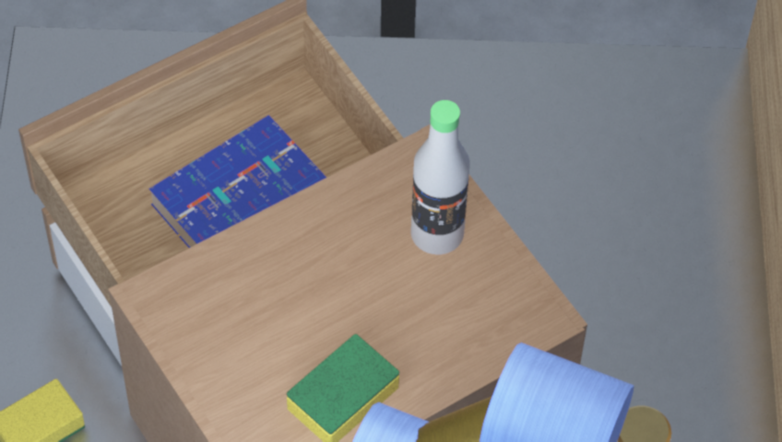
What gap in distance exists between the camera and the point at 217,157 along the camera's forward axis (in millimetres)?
2647

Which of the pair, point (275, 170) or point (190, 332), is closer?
point (190, 332)

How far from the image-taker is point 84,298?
270.2 centimetres

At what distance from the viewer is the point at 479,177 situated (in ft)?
9.412

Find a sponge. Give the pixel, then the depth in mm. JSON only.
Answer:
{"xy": [342, 389], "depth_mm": 2319}

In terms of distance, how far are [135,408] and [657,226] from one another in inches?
28.21

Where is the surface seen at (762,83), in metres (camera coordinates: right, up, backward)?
(0.484, 0.180, -2.865)

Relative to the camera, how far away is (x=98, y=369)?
8.870ft

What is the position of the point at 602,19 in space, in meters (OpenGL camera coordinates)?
(0.393, 0.375, -4.086)

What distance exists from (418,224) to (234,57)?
381 millimetres

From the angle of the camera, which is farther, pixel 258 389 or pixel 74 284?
pixel 74 284

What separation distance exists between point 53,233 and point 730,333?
0.848 meters

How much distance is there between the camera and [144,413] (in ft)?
8.476

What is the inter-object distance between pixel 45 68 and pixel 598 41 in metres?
1.397

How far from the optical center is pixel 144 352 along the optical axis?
240.8 cm

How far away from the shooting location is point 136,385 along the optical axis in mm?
2545

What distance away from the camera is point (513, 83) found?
9.687 ft
